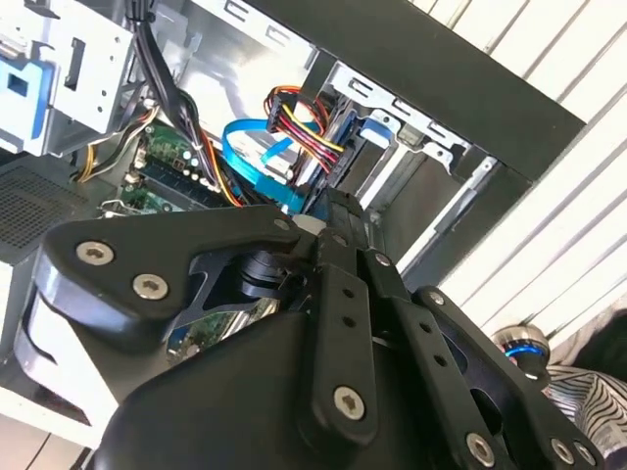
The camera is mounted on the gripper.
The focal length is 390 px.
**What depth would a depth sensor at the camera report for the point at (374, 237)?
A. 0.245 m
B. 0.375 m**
B

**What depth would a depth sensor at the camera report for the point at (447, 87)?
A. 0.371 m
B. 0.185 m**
B

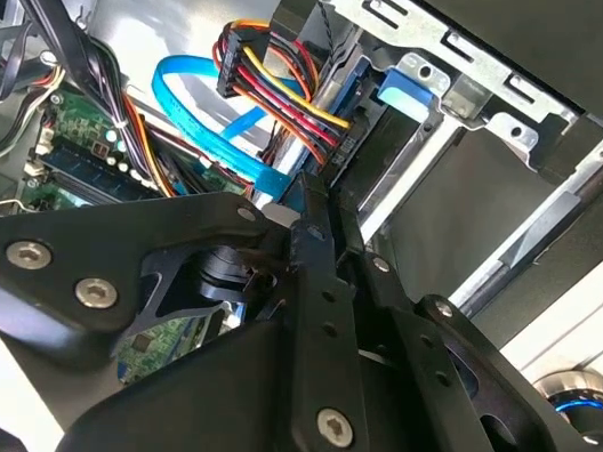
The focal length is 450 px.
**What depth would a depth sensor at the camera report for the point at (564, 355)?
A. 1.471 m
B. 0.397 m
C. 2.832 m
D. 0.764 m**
B

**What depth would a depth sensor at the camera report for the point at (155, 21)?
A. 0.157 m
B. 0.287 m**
B

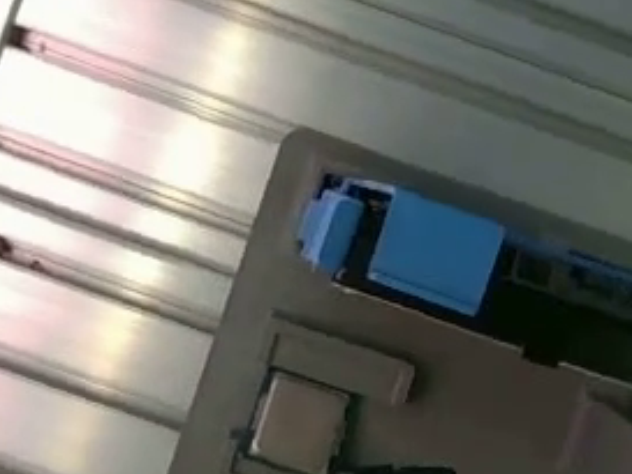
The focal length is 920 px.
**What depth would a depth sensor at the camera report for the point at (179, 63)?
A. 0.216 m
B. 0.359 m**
B

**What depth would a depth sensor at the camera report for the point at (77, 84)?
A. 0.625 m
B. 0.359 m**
B

